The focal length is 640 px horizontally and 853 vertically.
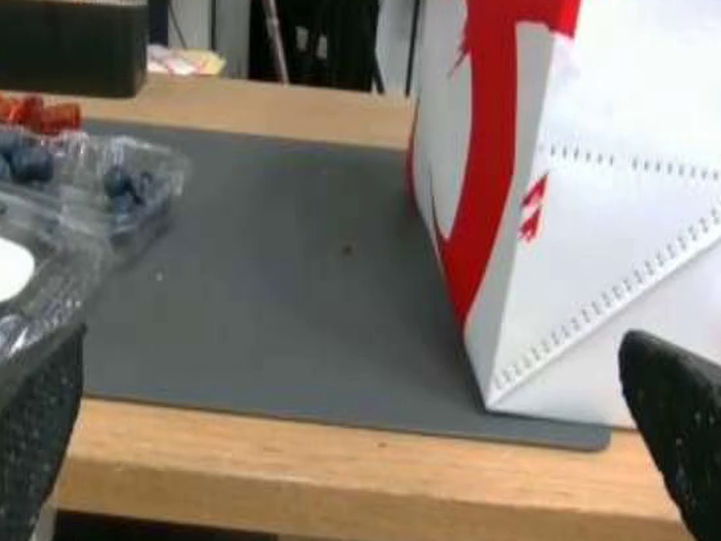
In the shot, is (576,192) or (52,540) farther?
(52,540)

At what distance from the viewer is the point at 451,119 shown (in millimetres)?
354

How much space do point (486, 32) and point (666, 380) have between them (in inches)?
8.55

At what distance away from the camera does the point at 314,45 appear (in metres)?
2.742

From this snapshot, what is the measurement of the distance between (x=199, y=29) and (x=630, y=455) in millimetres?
1749

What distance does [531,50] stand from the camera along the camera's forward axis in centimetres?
26.6

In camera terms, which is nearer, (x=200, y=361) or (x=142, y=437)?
(x=142, y=437)

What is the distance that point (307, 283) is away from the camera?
386 millimetres

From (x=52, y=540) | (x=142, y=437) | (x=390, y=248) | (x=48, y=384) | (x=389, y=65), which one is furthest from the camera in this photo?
(x=389, y=65)

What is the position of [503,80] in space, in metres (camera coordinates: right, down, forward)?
(0.061, -0.062, 0.290)

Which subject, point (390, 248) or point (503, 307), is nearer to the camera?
point (503, 307)

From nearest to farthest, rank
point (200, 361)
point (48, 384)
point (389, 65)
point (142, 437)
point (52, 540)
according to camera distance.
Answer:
point (48, 384), point (142, 437), point (200, 361), point (52, 540), point (389, 65)

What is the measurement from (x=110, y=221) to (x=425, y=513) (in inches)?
8.78

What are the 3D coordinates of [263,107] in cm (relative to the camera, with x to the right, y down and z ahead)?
(-11.5, -14.3, 75.9)

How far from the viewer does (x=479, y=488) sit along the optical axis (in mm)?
254

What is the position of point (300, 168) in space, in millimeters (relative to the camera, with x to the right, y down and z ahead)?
(-54, -67, 575)

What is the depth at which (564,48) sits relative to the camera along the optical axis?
24.9 centimetres

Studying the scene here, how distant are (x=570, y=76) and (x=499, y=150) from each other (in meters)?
0.048

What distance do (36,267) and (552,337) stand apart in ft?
0.821

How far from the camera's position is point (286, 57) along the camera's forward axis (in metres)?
2.781

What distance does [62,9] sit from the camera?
67.8cm

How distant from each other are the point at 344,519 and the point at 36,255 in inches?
7.69

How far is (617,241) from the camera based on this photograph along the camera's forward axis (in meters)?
0.269
